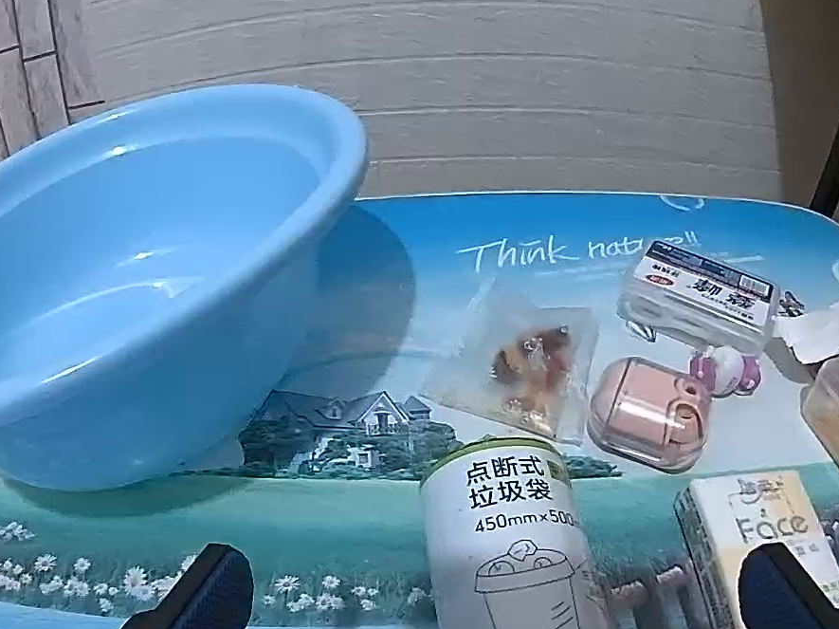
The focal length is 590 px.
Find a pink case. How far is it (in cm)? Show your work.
Position in the image: (643, 416)
Edges: (593, 393), (708, 434)
Size in the image = sqrt((708 - 593)^2 + (434 - 393)^2) = 122 px
Actual size: about 4.8 cm
Depth = focal length * actual size / size in the image = 590 * 4.8 / 122 = 23.2 cm
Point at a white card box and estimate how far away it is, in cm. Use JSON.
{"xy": [697, 300], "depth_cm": 26.8}
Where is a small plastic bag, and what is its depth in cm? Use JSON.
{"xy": [519, 366], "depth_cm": 24.8}
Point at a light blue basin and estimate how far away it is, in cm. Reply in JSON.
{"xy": [99, 297], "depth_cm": 28.6}
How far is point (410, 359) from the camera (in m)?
0.27
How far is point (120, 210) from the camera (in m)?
0.29
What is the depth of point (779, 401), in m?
0.26
